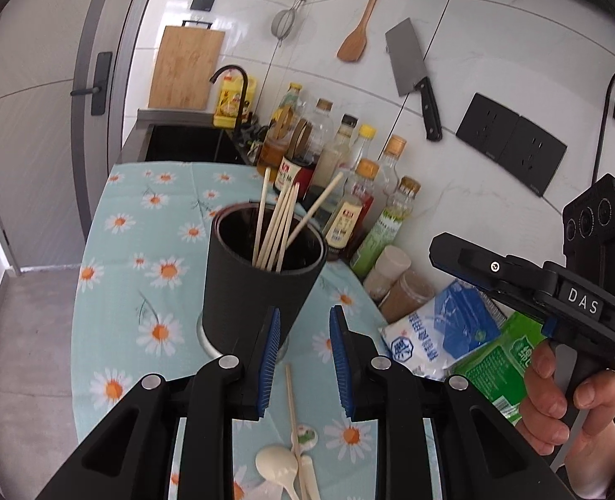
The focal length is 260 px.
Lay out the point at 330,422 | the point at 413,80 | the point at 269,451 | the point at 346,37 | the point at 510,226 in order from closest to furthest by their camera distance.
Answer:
the point at 269,451, the point at 330,422, the point at 510,226, the point at 413,80, the point at 346,37

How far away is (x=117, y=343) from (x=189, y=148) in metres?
0.93

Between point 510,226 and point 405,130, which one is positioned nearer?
point 510,226

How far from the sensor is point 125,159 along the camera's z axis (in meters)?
0.55

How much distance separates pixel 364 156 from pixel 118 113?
3.361 ft

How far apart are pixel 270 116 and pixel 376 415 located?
1.04m

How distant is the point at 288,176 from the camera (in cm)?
59.7

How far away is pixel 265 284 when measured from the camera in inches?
7.61

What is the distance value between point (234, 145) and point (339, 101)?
422mm

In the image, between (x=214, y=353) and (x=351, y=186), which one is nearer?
(x=214, y=353)

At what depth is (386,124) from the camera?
468mm

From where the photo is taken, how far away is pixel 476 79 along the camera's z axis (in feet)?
0.93

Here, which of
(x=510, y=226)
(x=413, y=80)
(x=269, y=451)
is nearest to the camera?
(x=269, y=451)

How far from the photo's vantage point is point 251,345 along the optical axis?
0.09m

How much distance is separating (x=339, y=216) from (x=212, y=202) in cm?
27.0

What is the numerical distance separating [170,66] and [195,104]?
21.3cm

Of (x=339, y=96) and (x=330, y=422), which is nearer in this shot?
(x=330, y=422)

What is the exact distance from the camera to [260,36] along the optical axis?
0.80m

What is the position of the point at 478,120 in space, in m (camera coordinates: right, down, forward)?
(0.266, -0.200, 0.298)

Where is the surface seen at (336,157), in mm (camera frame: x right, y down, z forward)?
(60, -194, 516)

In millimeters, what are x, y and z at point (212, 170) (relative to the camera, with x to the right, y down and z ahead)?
(-252, -211, 633)

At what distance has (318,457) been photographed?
0.22m

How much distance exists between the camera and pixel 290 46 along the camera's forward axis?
76.1 centimetres
